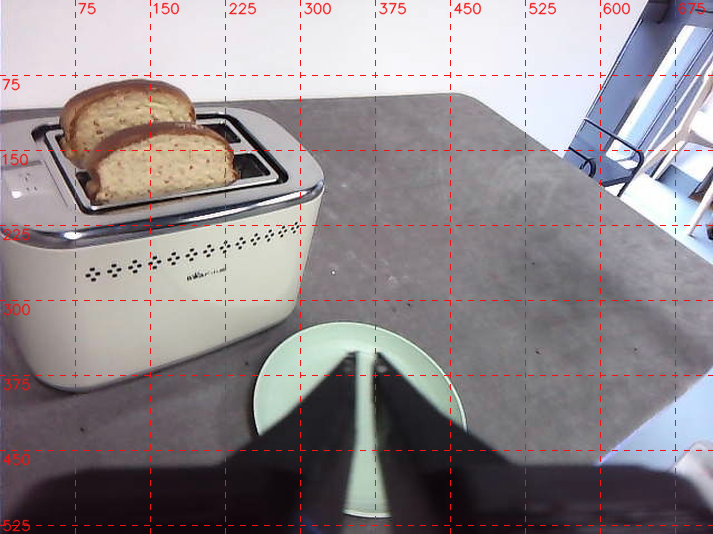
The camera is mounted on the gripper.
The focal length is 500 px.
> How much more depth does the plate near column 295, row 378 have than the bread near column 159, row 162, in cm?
13.7 cm.
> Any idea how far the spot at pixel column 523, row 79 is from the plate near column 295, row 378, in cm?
119.2 cm.
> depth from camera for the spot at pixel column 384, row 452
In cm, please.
10.5 cm.
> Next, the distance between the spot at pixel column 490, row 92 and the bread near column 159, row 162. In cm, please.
115.7 cm.
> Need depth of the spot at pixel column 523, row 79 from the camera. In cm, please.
138.2 cm.
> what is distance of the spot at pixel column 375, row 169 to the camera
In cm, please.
85.1 cm.
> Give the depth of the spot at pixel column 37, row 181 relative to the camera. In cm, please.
34.4 cm.
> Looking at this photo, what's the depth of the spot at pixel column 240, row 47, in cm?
85.7 cm.
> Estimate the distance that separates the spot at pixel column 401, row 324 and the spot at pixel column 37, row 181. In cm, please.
38.2 cm.
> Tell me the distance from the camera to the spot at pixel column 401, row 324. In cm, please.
59.0 cm.
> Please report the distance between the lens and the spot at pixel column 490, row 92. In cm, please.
133.8 cm.
